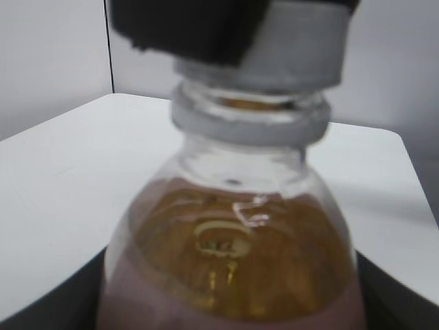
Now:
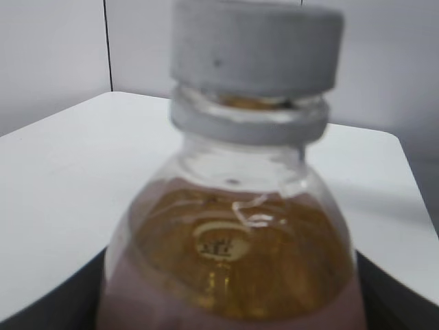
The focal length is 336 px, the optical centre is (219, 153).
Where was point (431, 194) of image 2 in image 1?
[435, 192]
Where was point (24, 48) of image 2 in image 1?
[25, 51]
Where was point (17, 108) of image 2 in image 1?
[19, 111]
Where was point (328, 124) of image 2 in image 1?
[330, 123]
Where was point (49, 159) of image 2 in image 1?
[50, 162]
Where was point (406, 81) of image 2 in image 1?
[407, 79]
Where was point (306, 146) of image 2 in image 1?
[308, 146]
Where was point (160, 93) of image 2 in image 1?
[161, 94]
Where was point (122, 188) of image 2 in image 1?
[123, 190]
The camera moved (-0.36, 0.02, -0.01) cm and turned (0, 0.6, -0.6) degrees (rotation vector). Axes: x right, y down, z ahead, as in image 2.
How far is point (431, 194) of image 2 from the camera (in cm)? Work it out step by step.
In image 1: (435, 192)
Lens distortion: small
Corrected for the turn = (435, 192) rotated by (0, -0.6, 0.6) degrees = (430, 194)
Parallax in x = 430 − 431 = -1 px, too small to triangulate
Depth ≈ 58.3 cm
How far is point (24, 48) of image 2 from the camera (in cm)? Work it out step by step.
In image 1: (25, 51)
Lens distortion: small
Corrected for the turn = (25, 51) rotated by (0, -0.6, 0.6) degrees = (21, 48)
Parallax in x = 21 − 24 = -3 px, too small to triangulate
Depth ≈ 51.7 cm
